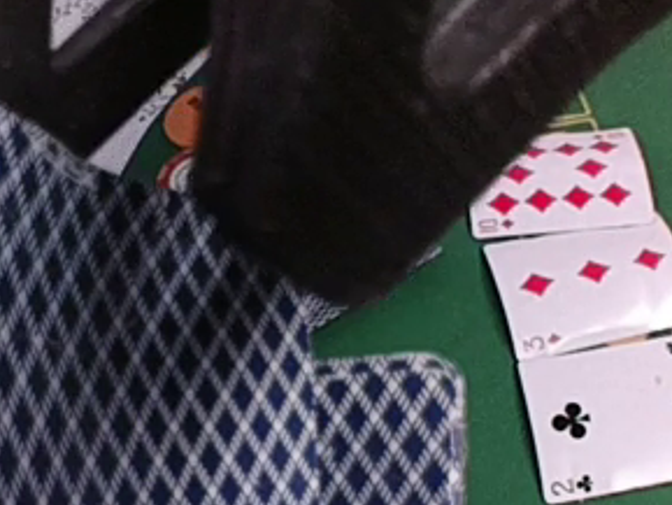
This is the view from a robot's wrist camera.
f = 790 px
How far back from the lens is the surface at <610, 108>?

15.2 inches

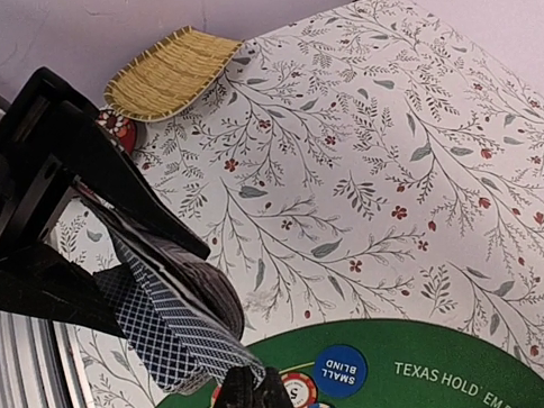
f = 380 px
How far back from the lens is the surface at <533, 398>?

10.8 inches

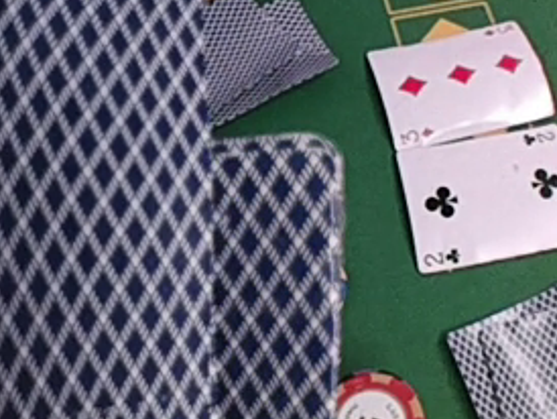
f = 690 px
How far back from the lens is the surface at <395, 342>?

11.7 inches

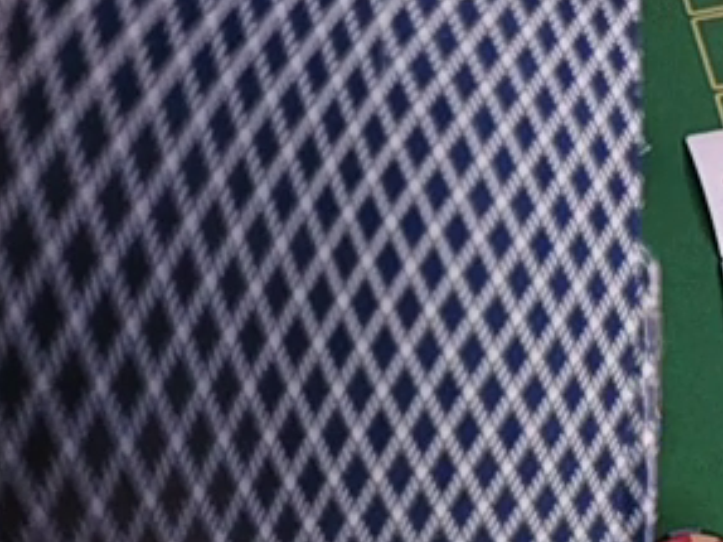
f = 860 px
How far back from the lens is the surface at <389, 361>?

2.5 inches

